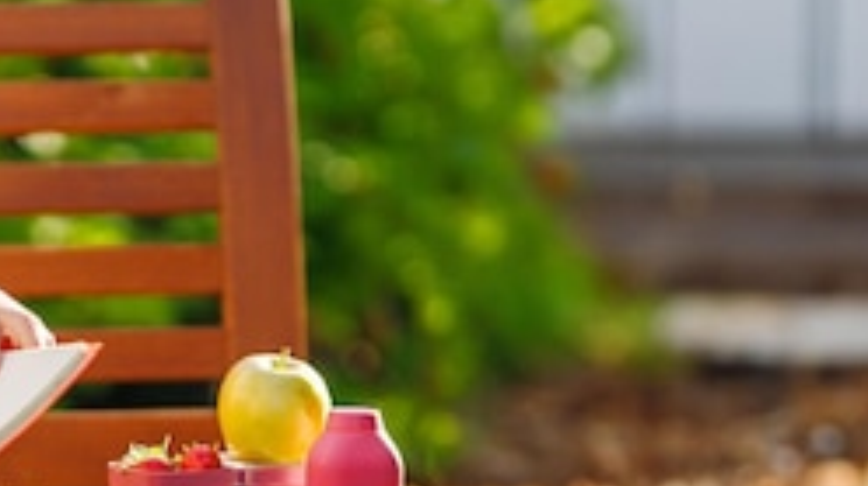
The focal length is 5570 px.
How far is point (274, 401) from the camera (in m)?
5.034
